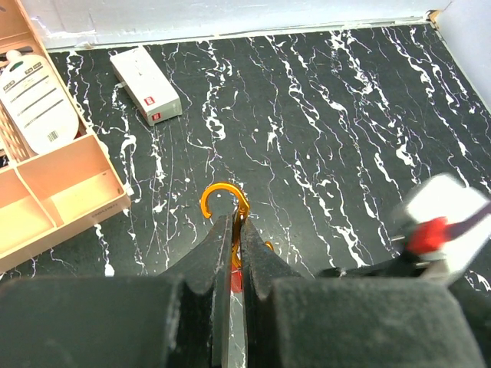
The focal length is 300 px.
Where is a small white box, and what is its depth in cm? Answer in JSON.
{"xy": [154, 95], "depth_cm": 42.1}
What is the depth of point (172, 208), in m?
0.40
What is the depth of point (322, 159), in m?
0.47
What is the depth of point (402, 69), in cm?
58.2
